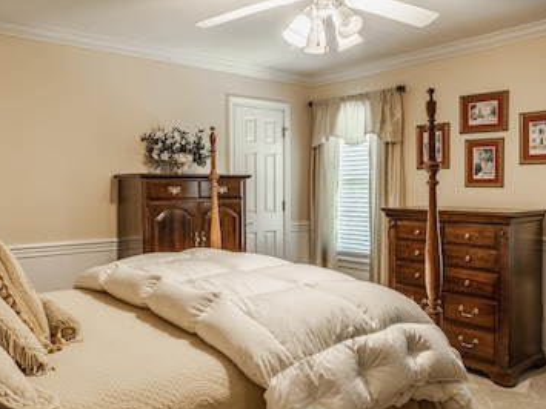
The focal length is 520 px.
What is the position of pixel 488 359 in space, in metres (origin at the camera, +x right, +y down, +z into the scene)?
(1.51, 1.09, 3.68)

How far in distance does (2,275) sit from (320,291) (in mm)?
1177

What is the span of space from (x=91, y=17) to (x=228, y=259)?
88.1 inches

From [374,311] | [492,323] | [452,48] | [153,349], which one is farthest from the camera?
[452,48]

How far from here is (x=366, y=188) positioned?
17.4ft

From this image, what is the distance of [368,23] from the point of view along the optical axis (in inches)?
155

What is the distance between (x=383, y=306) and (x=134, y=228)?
258cm

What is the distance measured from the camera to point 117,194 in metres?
4.44

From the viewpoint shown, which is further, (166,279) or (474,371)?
(474,371)

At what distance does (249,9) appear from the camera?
9.40 ft

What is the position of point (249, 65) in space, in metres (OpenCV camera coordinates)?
(-0.23, -1.37, 5.22)

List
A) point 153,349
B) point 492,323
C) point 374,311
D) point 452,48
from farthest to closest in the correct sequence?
point 452,48 → point 492,323 → point 374,311 → point 153,349

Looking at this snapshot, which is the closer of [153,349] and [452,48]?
[153,349]

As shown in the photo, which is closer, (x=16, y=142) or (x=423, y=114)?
(x=16, y=142)

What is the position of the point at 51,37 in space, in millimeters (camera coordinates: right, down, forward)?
(-1712, -1285, 4044)

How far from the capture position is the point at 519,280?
147 inches

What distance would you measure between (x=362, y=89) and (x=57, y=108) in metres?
2.88

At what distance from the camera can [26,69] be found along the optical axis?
156 inches

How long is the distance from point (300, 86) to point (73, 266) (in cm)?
307

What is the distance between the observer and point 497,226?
362 cm

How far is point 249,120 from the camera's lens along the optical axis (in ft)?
17.5

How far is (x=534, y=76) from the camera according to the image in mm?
4086

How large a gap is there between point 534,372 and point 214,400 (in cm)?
314
